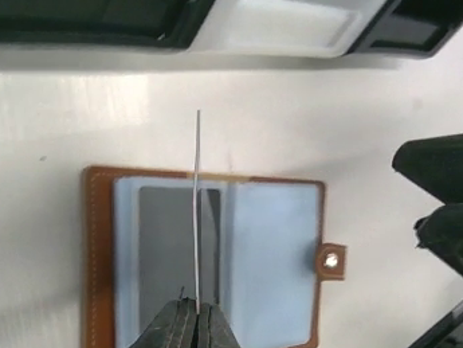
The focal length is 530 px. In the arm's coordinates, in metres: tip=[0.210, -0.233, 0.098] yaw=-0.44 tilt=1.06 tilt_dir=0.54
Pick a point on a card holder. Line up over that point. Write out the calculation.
Card holder: at (266, 254)
Where the gripper would land: (47, 278)
Gap right in the picture ≈ 0.129 m
Gap up in the picture ≈ 0.003 m
Picture right, in the arm's axes = (cos(yaw), sin(yaw)) = (cos(-0.44), sin(-0.44)) = (0.905, -0.426)
Picture up, in the arm's axes = (-sin(yaw), cos(yaw)) = (0.426, 0.905)
Move = gap right × picture right + gap up × picture up = 0.129 × (0.905, -0.426) + 0.003 × (0.426, 0.905) = (0.118, -0.052) m
Goal = tip + move = (0.210, -0.233) + (0.118, -0.052) = (0.328, -0.285) m
Length of the move = √(0.118² + (-0.052)²) = 0.129 m
Lined up already (within 0.02 m)? 0.129 ≥ 0.02, so no
